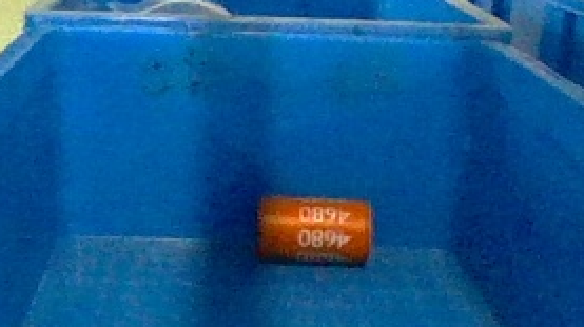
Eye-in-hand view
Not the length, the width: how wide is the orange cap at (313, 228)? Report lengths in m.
Roughly 0.045m
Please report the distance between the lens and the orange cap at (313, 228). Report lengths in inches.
Roughly 22.7in
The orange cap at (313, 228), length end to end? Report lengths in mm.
Roughly 77mm
